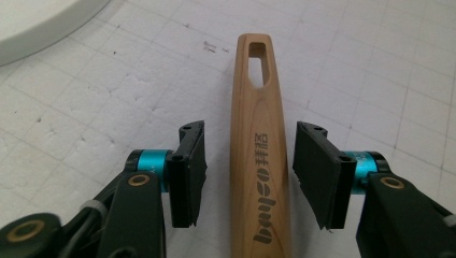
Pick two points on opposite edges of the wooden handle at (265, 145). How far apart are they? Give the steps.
Actual size ≈ 2.1 cm
Edge pixels: (230, 145), (285, 145)
Size in pixels = 285 - 230 = 55 px
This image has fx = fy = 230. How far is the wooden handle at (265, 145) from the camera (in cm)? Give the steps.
Distance from the camera = focal length * actual size / size in pixels = 230 * 2.1 / 55 = 8.8 cm
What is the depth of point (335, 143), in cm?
11.5
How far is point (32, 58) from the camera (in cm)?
12.6
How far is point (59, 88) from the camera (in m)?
0.120
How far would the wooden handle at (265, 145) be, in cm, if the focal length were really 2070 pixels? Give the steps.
Distance from the camera = focal length * actual size / size in pixels = 2070 * 2.1 / 55 = 79.0 cm
